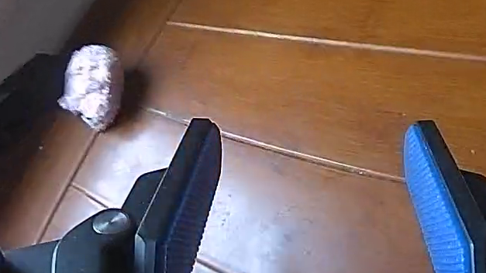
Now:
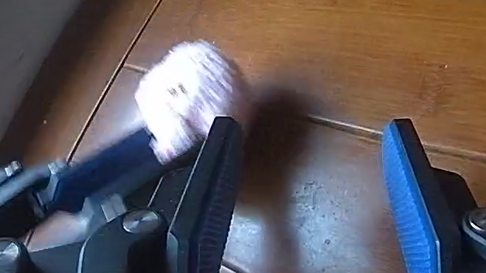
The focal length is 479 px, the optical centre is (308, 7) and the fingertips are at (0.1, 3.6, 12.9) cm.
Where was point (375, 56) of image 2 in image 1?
[343, 103]
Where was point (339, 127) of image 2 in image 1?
[314, 161]
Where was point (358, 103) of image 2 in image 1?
[328, 141]
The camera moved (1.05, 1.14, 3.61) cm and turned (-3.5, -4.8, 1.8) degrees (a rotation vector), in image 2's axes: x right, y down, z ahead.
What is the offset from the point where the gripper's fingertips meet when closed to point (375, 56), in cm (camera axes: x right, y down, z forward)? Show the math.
Match in image 1: (343, 103)
Lens distortion: too large to triangulate
Depth by eye ≈ 17.4 cm
Right of the camera = (x - centre x) × depth / focal length = (375 - 308) × 17.4 / 479 = 2.4 cm
Down from the camera = (y - centre y) × depth / focal length = (56 - 7) × 17.4 / 479 = 1.8 cm
Offset = (right, down, depth) - fingertips = (2.4, 1.8, 17.4) - (0.1, 3.6, 12.9) = (2.3, -1.8, 4.5) cm
Would the fingertips close on that exact spot? no
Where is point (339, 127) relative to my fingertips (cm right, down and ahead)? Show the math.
Match in image 1: (314, 161)
Lens distortion: small
Without the rotation = (314, 161) rotated by (3.5, 4.8, -1.8) degrees = (358, 129)
Parallax in x = 358 - 339 = 19 px
Pixels from centre = 358 - 308 = 50 px
Depth = (focal length × move right - pixels from centre × move ahead) / parallax = (479 × 1.05 - 50 × 3.61) / 19 = (502.95 - 180.5) / 19 = 322.45 / 19 = 17.0 cm
Right of the camera ≈ 1.2 cm
Down from the camera ≈ 4.4 cm
Offset = (right, down, depth) - fingertips = (1.2, 4.4, 17.0) - (0.1, 3.6, 12.9) = (1.1, 0.8, 4.1) cm
Would the fingertips close on that exact spot? no
